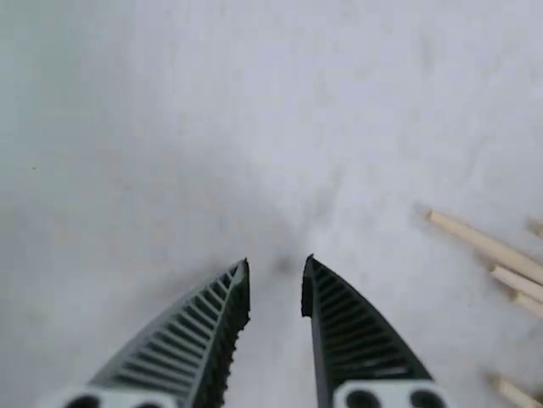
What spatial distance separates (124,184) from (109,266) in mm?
29

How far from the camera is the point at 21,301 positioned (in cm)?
13.9

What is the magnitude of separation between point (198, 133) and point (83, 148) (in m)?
0.040

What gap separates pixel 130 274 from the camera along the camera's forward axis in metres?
0.135

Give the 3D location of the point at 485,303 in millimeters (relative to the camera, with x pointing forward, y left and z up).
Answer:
(128, -71, -32)

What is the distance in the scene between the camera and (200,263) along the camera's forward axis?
0.133 m

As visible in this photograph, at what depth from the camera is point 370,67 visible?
12.4 centimetres

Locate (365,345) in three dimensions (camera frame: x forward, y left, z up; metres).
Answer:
(0.089, -0.022, -0.032)

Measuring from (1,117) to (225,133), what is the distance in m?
0.079

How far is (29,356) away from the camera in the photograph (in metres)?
0.139

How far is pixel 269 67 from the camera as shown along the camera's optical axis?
12.6 centimetres

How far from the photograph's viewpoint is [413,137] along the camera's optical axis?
125 millimetres

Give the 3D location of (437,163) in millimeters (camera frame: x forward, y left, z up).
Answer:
(125, -54, 14)

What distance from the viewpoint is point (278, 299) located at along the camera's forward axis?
132mm

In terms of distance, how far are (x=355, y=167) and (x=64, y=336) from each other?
11.9 cm

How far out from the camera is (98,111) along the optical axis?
0.131m

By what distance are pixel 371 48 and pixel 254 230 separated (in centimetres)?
7.0
